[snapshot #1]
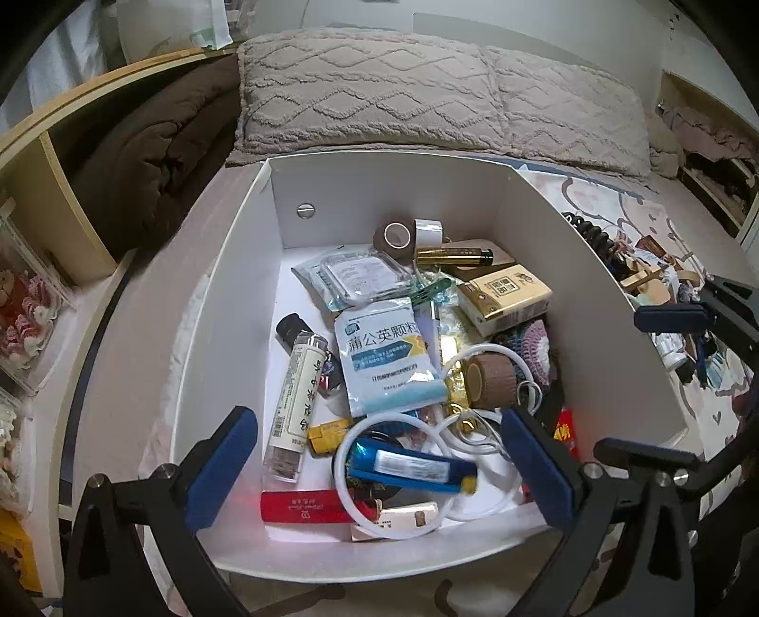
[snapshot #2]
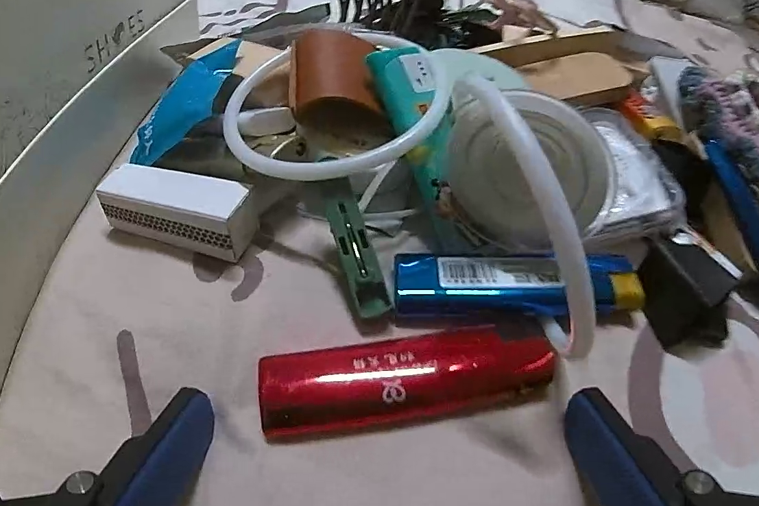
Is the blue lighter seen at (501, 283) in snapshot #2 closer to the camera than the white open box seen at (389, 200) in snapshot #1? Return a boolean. true
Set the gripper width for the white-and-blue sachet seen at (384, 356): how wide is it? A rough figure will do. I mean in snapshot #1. 6 cm
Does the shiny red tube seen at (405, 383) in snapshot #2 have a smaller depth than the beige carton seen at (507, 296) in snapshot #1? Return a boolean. true
